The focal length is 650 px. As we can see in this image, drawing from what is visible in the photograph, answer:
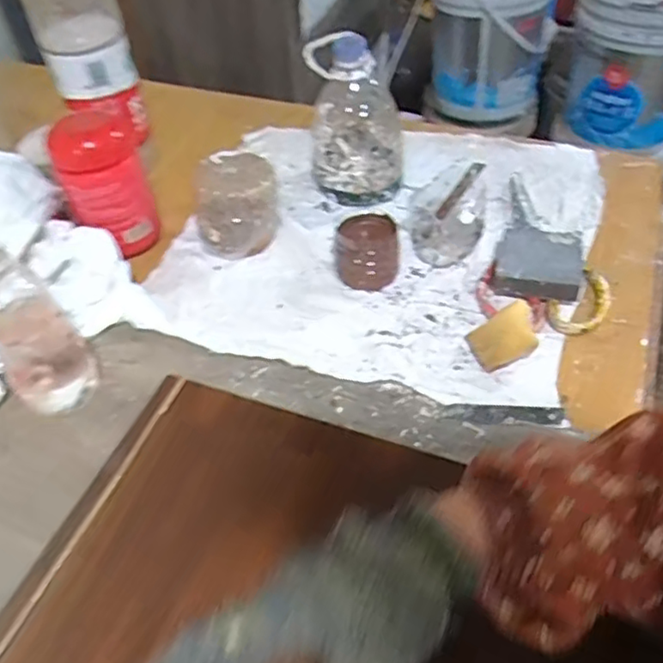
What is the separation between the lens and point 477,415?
1.717ft

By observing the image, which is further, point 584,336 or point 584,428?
point 584,336

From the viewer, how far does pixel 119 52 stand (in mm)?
716

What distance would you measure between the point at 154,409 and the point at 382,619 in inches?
12.28

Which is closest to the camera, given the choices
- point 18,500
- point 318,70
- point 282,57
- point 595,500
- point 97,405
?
point 595,500

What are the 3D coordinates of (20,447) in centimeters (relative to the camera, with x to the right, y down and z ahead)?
(-25.7, 9.6, 53.4)

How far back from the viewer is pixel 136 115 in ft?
2.521

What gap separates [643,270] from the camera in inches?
25.30

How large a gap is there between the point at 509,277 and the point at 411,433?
0.609ft

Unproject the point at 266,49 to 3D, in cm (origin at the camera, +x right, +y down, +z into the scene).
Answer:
(-14.9, -64.7, 148.4)

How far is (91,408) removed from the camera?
0.554 meters

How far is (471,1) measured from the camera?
6.082 feet

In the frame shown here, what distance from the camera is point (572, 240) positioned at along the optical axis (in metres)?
0.611

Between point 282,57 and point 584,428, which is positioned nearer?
point 584,428

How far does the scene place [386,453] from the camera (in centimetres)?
48.8

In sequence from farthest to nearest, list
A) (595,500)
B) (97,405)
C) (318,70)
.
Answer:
(318,70) > (97,405) > (595,500)

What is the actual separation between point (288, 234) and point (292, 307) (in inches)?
4.07

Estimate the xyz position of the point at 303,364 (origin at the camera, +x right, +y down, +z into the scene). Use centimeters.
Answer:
(-2.5, 2.9, 57.1)

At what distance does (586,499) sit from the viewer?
304 millimetres

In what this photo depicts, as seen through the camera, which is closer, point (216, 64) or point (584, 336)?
point (584, 336)

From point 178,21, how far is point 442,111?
794 mm

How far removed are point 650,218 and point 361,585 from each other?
567 millimetres

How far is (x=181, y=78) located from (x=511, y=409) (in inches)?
54.01
